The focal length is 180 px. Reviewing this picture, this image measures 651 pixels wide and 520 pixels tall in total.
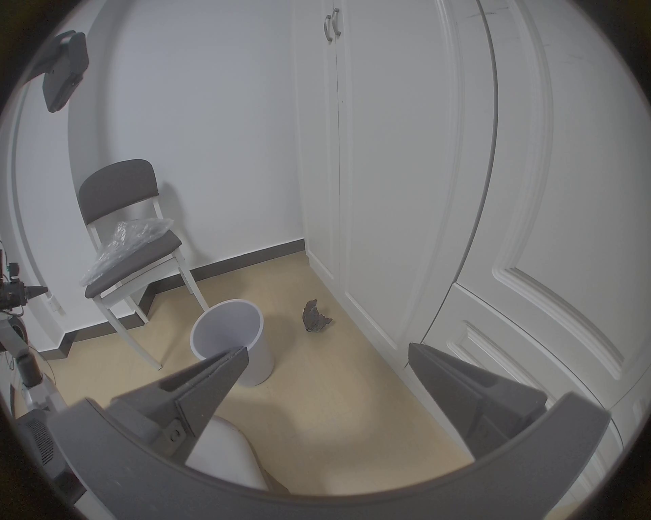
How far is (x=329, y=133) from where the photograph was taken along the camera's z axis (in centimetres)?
47.2

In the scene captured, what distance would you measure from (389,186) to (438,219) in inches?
5.23

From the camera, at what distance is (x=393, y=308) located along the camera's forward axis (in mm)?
452

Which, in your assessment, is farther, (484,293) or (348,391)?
(348,391)

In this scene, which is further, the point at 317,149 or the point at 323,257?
the point at 323,257

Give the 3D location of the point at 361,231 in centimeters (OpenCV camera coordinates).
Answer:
(10.2, -8.4, 48.7)

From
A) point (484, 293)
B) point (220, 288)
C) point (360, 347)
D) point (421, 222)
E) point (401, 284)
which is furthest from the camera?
point (220, 288)

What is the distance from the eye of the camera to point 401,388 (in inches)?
18.95

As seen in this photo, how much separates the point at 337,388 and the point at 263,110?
4.257ft

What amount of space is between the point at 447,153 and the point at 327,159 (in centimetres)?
40.6

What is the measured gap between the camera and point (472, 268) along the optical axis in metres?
0.226

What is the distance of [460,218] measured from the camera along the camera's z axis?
0.228m

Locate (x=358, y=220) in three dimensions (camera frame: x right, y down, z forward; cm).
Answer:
(9.3, -11.5, 48.5)

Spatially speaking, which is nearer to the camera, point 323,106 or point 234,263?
point 323,106

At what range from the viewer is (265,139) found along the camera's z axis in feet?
2.661

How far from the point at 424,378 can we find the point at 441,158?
302 mm

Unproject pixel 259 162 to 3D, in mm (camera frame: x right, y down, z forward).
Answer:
(-372, -549, 863)

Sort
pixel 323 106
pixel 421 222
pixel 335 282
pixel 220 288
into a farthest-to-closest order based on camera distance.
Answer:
1. pixel 220 288
2. pixel 335 282
3. pixel 323 106
4. pixel 421 222

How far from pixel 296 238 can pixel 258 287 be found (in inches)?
17.52

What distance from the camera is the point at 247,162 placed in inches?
32.85

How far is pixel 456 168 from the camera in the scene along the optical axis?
20.7cm

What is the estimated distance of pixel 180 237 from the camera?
0.831m

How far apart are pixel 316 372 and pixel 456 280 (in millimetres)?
535
